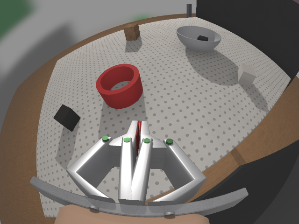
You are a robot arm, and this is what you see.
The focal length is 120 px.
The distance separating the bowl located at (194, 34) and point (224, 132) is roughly 0.384m.
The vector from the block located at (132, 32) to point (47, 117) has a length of 0.441m.
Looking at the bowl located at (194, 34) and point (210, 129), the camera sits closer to point (210, 129).
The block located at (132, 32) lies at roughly 0.405m from the camera.
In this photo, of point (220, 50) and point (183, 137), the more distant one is point (220, 50).
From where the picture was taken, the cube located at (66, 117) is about 0.213m away.
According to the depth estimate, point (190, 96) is 0.247m from the camera.
